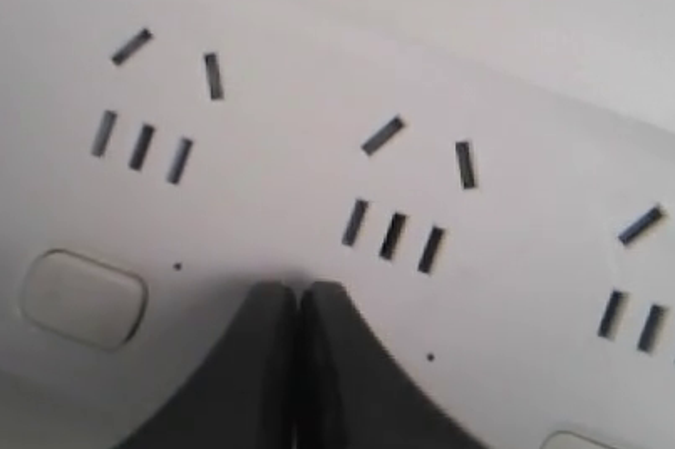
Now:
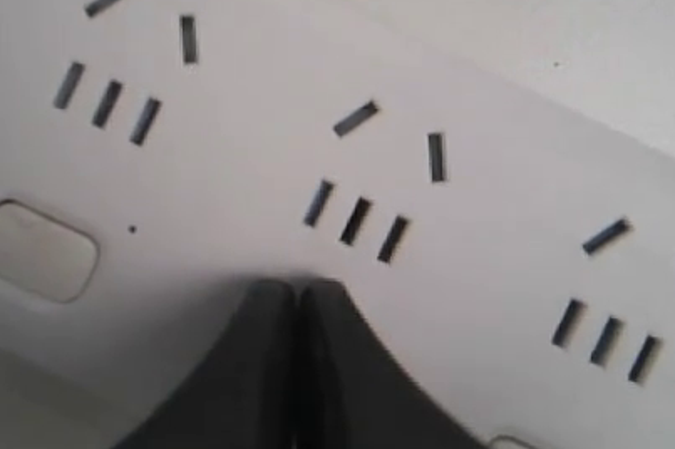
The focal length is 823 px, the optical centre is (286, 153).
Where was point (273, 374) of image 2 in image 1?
on the gripper
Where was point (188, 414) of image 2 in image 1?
on the gripper
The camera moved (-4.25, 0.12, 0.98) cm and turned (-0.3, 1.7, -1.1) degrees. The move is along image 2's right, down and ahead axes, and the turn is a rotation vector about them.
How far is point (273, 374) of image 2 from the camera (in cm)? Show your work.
In image 1: it moves with the camera, so can't triangulate
Estimated depth ≈ 9.0 cm
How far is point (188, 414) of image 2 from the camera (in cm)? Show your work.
In image 1: it moves with the camera, so can't triangulate
Estimated depth ≈ 8.0 cm
